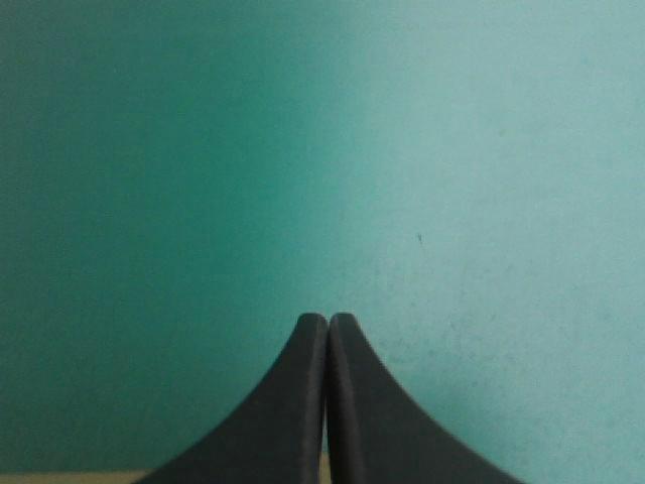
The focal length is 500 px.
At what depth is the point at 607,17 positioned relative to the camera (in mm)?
331

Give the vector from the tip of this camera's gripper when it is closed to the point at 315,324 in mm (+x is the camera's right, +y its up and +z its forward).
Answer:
(-3, 9, -12)

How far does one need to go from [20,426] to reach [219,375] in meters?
0.137

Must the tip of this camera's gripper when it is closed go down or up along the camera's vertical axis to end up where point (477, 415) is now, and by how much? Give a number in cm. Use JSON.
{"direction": "down", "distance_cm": 7.3}

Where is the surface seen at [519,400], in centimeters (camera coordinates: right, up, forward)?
(10.5, -9.6, 26.5)

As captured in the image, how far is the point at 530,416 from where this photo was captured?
0.859ft

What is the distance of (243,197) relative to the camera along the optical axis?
34.6cm

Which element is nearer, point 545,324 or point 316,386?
point 316,386

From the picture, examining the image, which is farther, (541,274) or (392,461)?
(541,274)

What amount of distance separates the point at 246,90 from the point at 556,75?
0.214m

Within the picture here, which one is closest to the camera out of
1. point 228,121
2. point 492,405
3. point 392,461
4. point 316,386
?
point 392,461

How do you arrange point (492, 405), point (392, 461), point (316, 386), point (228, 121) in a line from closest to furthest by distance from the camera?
point (392, 461), point (316, 386), point (492, 405), point (228, 121)

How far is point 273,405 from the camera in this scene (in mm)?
79

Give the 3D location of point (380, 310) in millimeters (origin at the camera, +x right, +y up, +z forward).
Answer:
(36, -55, 299)

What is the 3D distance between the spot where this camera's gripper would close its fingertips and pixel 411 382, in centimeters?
17.6

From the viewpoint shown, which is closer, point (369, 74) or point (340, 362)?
point (340, 362)

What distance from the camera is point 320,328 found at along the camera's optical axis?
0.108 m

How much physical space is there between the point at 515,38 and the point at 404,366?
0.757ft

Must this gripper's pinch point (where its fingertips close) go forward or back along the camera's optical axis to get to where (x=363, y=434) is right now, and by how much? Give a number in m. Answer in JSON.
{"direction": "back", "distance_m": 0.051}

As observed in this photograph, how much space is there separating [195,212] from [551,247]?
23.0cm

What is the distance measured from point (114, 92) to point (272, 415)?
0.383 meters

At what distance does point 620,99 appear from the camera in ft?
1.018

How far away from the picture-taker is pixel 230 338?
12.34 inches

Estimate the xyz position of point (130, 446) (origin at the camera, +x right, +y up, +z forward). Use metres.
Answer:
(-0.115, -0.138, 0.304)

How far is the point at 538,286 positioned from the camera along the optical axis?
0.283 metres

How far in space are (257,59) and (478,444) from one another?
11.69 inches

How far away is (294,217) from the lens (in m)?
0.332
